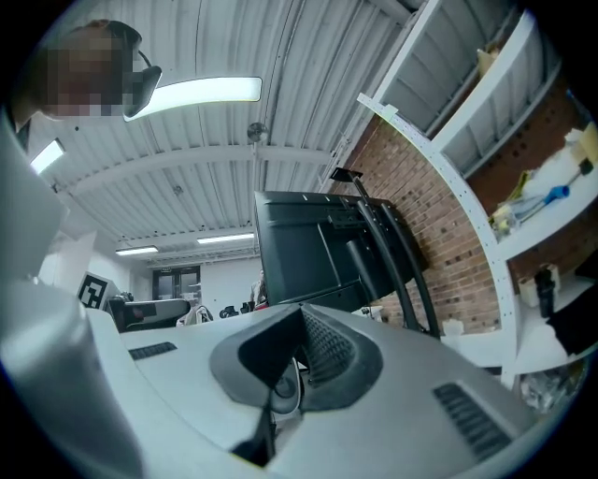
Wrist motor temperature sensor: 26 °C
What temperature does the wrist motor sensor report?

26 °C

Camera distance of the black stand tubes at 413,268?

roughly 0.63 m

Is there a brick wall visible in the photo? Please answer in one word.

Yes

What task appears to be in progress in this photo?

Unclear; no specific task is evident.

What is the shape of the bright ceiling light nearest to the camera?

It is a long, slightly curved rectangle.

